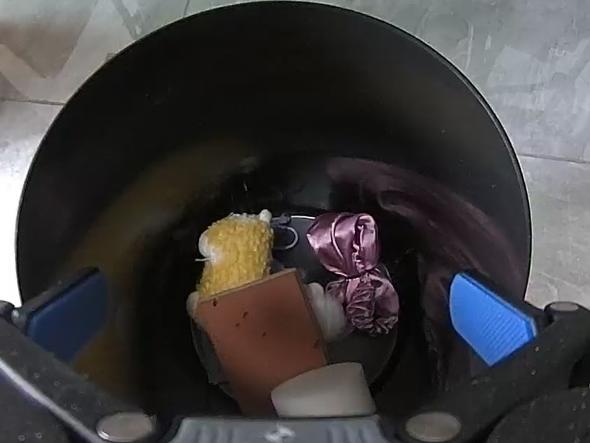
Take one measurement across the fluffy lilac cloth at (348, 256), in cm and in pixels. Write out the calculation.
Physical span ≈ 10.4 cm
Endpoints: (335, 213), (373, 333)
Apparent span = √((373 - 335)² + (333 - 213)²) = 126 px
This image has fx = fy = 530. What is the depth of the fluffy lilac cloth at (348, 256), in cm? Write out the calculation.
Distance from the camera = focal length × physical span / apparent span = 530 × 10.4 / 126 = 43.7 cm
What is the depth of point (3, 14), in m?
0.644
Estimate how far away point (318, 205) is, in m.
0.438
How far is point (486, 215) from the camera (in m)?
0.238
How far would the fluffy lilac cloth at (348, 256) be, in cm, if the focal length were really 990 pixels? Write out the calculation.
Distance from the camera = focal length × physical span / apparent span = 990 × 10.4 / 126 = 81.7 cm
